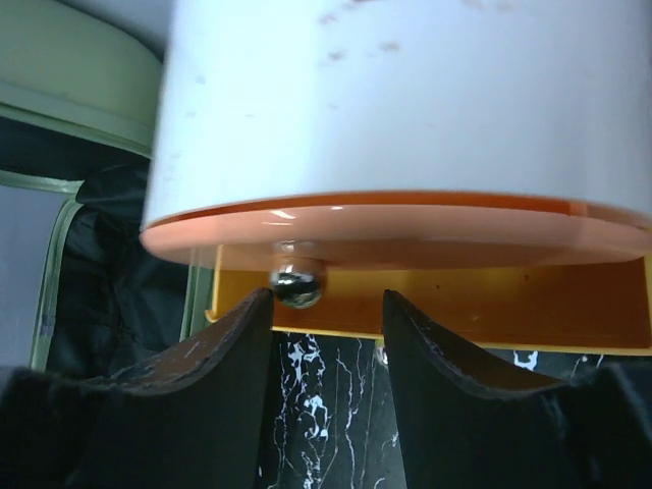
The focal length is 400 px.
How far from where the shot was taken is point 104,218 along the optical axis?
63.4 cm

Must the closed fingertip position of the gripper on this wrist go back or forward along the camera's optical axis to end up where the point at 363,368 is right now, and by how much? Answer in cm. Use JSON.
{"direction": "forward", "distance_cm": 22.6}

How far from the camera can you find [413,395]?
9.5 centimetres

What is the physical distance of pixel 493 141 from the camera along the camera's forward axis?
0.09 m

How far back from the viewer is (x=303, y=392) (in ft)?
1.37

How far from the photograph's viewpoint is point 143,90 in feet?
1.08

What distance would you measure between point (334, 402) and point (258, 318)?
304 mm

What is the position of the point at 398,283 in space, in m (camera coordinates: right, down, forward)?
(0.043, 0.022, 0.250)

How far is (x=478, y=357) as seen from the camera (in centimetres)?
8.3

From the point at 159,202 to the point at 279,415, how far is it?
13.76 inches

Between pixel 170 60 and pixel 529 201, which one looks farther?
pixel 170 60

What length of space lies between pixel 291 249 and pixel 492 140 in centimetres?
6.7

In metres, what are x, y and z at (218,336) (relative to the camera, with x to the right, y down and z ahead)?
(-0.027, 0.021, 0.096)

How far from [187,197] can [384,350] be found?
0.903 feet

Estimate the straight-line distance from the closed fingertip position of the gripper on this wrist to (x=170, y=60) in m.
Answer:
0.12

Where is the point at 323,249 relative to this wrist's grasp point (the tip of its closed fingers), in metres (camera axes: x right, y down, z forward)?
(0.000, -0.019, -0.022)

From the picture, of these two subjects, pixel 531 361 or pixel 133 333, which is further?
pixel 133 333

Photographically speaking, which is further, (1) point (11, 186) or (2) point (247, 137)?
(1) point (11, 186)

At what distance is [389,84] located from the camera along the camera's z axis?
9.9 cm

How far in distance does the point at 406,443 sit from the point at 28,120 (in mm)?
307

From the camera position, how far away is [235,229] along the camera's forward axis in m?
0.12

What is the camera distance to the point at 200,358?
8.3 cm

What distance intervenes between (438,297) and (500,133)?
0.15m

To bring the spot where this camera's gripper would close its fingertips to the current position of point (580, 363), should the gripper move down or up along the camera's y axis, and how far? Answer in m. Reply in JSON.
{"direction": "down", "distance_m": 0.059}

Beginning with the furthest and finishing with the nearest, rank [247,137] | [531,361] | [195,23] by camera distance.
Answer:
1. [531,361]
2. [195,23]
3. [247,137]

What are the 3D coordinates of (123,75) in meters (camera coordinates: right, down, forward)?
(-0.166, -0.139, 0.318)

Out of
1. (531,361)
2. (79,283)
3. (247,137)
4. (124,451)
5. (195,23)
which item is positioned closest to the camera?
(124,451)
